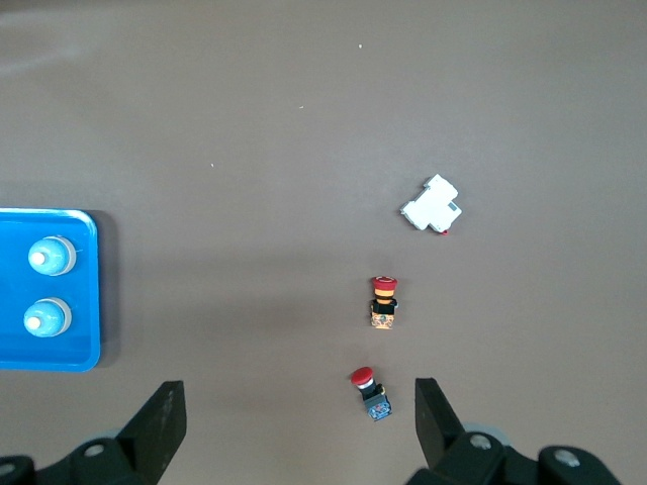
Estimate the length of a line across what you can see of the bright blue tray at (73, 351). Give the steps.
True size: about 26.1 cm
Edge pixels: (50, 209), (50, 370)
Size in the image = 370 - 209 = 161 px
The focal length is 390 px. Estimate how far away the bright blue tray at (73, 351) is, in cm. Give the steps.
Depth = focal length * true size / size in the image = 390 * 26.1 / 161 = 63.2 cm
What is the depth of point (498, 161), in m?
0.599
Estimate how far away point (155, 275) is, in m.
0.641
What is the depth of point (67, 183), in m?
0.634
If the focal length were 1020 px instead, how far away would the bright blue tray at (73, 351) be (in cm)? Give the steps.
Depth = focal length * true size / size in the image = 1020 * 26.1 / 161 = 165.4 cm
